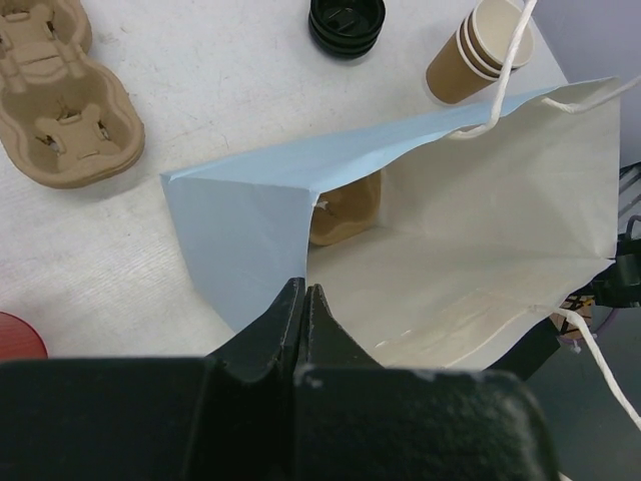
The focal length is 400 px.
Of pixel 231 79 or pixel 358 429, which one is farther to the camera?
pixel 231 79

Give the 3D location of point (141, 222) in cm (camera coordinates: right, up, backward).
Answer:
(-17.6, 2.2, -39.0)

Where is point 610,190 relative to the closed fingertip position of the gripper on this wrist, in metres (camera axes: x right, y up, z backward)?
(0.190, 0.051, -0.097)

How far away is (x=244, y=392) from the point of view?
43 mm

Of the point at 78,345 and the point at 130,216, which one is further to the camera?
the point at 130,216

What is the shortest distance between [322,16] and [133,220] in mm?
319

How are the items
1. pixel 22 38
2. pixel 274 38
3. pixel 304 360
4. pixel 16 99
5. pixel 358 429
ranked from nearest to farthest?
pixel 358 429, pixel 304 360, pixel 16 99, pixel 22 38, pixel 274 38

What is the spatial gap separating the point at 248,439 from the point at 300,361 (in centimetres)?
2.5

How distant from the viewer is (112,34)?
41.1cm

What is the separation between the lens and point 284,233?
0.15 metres

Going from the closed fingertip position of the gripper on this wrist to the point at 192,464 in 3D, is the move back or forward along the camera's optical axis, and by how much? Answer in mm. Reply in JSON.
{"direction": "back", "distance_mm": 117}

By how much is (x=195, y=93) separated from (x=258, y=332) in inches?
15.89

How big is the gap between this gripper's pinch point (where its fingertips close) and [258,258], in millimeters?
39

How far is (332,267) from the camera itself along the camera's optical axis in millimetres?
378

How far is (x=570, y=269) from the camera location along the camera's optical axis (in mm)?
269

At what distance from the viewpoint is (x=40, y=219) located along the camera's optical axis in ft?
1.19

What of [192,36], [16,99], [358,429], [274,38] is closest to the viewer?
[358,429]

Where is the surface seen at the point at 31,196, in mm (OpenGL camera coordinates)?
(-267, 45, -362)

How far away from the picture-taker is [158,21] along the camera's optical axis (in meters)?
0.43

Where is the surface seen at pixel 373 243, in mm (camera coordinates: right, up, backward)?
(56, 2, -405)

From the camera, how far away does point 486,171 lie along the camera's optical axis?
30.8cm

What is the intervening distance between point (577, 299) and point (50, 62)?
0.65 meters

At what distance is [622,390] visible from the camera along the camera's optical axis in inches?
22.43

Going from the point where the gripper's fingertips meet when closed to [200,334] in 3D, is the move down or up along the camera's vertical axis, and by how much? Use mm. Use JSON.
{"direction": "down", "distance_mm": 72}

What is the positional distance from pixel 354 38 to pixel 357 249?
0.25 m

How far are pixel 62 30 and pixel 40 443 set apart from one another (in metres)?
0.45

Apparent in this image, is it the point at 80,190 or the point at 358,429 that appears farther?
the point at 80,190
